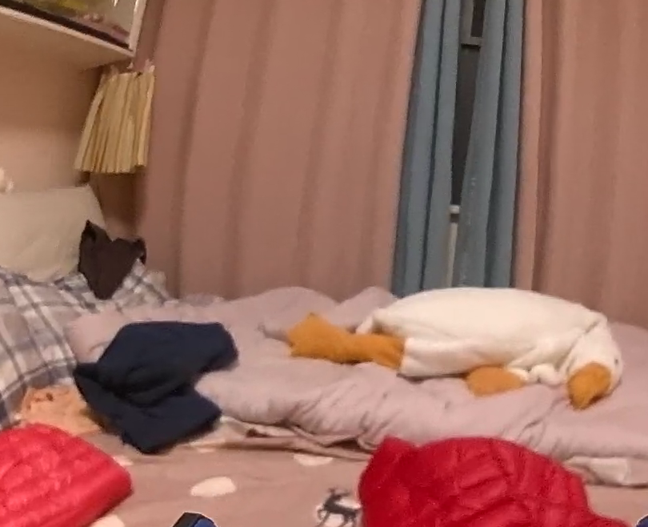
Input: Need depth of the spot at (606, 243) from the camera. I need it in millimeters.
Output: 1332 mm
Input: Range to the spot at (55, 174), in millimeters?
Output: 1597 mm
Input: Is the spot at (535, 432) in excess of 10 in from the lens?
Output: yes
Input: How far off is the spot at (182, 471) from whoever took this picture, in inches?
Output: 26.9 in
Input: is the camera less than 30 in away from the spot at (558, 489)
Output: yes
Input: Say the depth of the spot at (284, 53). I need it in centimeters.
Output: 158.8 cm
